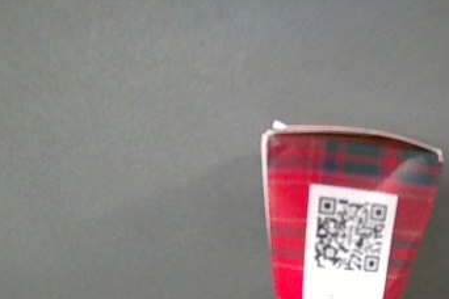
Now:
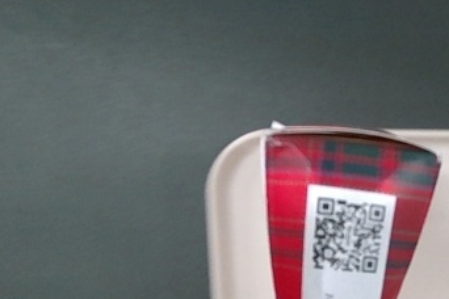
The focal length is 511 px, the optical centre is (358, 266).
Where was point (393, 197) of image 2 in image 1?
moved
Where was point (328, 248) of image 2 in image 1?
moved
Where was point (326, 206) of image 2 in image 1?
moved
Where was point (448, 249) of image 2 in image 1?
out of view
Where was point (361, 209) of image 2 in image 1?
moved
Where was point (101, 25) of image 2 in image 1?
out of view
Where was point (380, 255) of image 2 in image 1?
moved
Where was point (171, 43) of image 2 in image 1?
out of view
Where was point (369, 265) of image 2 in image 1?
moved
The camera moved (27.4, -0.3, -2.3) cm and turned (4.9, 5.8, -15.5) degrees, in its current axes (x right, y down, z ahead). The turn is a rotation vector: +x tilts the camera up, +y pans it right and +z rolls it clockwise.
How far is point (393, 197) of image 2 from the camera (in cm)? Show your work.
Match in image 1: it moved, so can't triangulate
Depth ~ 11.8 cm
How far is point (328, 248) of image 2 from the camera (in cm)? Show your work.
Match in image 1: it moved, so can't triangulate
Depth ~ 11.8 cm
